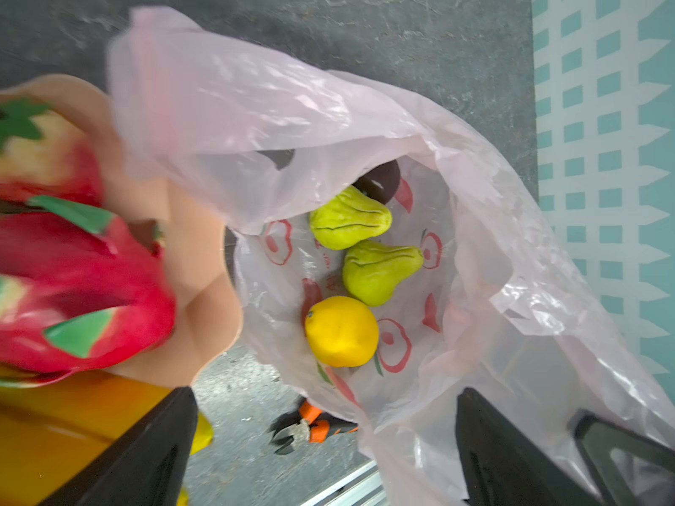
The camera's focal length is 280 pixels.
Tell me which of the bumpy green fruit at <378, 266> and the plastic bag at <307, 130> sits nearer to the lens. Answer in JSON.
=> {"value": "plastic bag"}
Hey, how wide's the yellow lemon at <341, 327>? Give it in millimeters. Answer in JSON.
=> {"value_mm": 79}
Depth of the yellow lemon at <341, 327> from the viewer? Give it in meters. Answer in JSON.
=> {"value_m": 0.286}
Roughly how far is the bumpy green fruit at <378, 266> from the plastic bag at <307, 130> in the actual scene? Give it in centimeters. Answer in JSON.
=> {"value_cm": 18.6}
